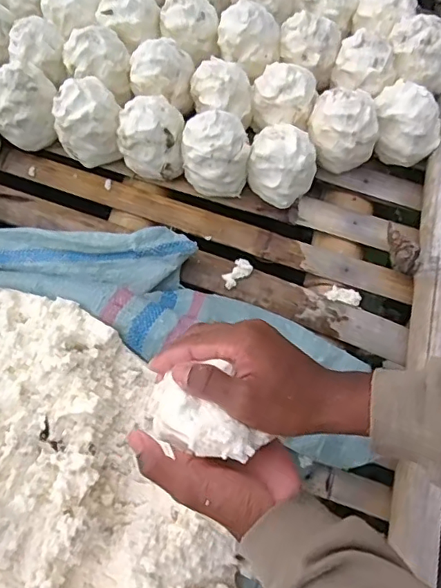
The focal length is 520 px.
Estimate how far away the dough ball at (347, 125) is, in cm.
65.8
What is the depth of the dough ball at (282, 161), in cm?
66.2
